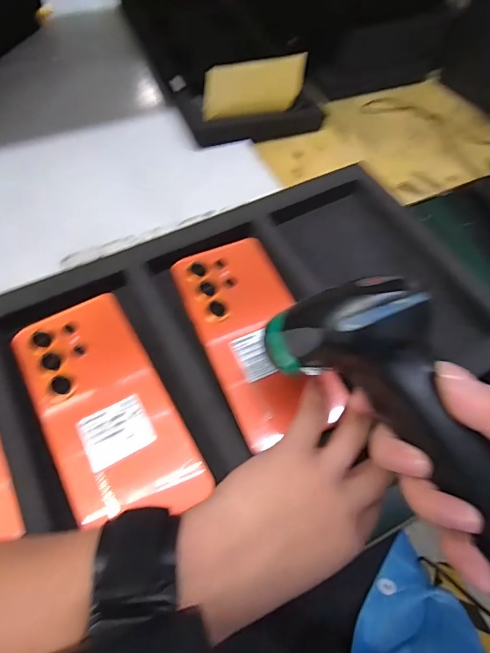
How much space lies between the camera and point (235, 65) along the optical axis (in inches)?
19.60

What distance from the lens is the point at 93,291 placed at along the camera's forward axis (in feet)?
0.98

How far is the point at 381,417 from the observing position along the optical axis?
21.0 centimetres

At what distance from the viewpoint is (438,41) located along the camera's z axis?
71.5 centimetres

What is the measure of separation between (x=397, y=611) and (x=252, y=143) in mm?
651

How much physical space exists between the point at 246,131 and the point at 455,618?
710 millimetres

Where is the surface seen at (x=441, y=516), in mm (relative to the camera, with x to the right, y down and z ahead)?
(87, 84, 179)

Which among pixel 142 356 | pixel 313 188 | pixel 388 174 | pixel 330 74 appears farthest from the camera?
pixel 330 74

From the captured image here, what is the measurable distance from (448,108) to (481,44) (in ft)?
0.34

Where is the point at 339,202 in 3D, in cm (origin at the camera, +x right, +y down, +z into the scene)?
(8.9, -11.8, 37.4)

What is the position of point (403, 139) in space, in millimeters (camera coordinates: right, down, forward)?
(253, -302, 637)

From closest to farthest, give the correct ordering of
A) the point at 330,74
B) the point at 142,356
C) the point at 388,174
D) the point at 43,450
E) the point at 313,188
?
the point at 43,450
the point at 142,356
the point at 313,188
the point at 388,174
the point at 330,74

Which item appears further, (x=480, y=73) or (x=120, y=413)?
(x=480, y=73)

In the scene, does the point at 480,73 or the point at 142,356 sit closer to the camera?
the point at 142,356

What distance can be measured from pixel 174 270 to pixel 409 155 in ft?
1.61

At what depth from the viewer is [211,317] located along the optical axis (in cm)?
30.3

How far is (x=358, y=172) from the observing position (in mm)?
376

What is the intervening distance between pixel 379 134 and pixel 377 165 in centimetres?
7.4

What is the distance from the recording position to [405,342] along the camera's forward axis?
201 millimetres

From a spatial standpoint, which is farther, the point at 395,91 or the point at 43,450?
the point at 395,91

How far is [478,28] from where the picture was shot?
65.8 cm

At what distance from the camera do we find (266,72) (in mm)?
521

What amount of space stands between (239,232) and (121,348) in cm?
14.0
